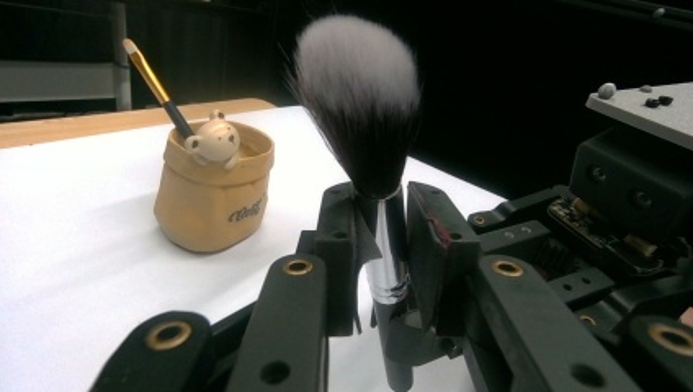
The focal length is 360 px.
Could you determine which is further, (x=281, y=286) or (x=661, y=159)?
(x=661, y=159)

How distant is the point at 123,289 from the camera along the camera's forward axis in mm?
223

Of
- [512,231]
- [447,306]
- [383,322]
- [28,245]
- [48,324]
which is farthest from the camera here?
[28,245]

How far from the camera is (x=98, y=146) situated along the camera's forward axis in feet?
1.18

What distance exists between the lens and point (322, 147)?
0.50 meters

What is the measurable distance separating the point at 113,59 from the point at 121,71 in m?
0.05

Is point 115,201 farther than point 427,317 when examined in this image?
Yes

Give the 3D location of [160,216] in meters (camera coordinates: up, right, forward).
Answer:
(-0.015, -0.136, 0.258)

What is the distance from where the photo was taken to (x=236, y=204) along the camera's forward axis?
255mm

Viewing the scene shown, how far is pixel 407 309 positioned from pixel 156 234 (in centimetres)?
22.8

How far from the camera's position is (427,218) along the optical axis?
81mm

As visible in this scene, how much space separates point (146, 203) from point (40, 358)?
147mm

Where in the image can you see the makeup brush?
[365, 123]

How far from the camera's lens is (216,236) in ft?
0.84

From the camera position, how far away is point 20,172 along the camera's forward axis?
0.964 feet

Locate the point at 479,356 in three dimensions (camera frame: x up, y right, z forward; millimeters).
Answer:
(-30, 25, 67)

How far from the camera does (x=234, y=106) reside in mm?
590
